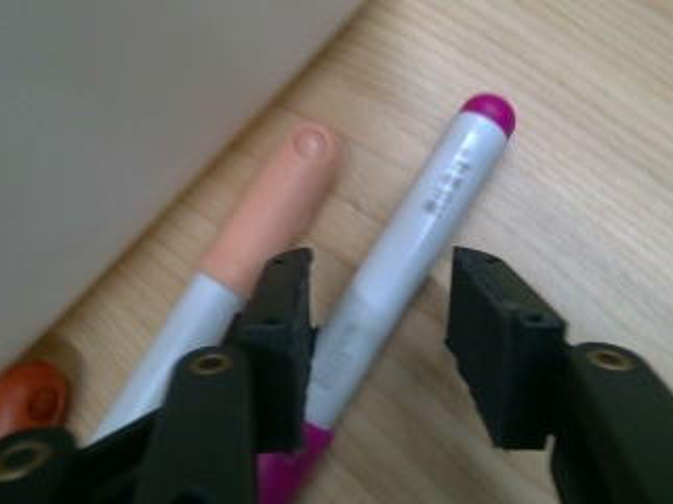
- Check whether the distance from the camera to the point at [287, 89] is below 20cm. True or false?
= true
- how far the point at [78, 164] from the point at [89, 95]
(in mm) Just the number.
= 14
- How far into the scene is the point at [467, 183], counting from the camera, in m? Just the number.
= 0.108
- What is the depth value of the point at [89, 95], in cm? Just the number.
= 7.2
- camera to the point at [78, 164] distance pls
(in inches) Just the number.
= 3.2
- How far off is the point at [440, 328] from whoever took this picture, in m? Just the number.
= 0.112
